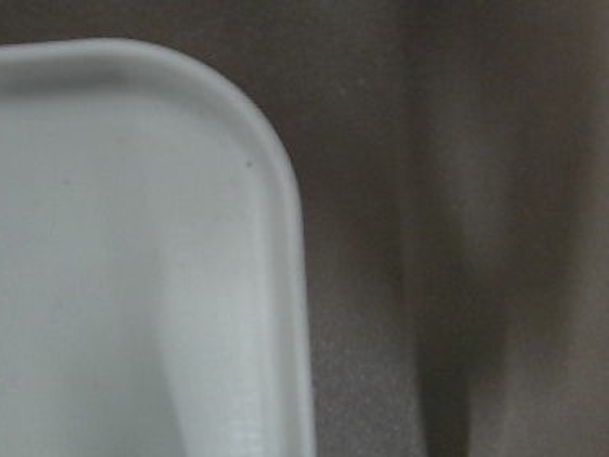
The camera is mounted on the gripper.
1. Now find how far point 588,108 is from point 511,216. Report lengths in inches.
1.0 inches
2. Now find how far point 168,284 is from point 604,98. Report lengths in inches.
3.8 inches
3. Now find how far point 177,191 is from point 126,363. Report lengths in inches.
1.5 inches
4. Distance of point 177,191 from camera < 4 inches?
No
5. How much distance separates the camera from point 604,98? Report lengths in inches.
6.1 inches
6. How far off is point 126,363 from whoever took this picture? Report lengths in inches.
6.3 inches
7. Can you tell how far point 588,108 is from the camera? Report lengths in inches.
6.1 inches
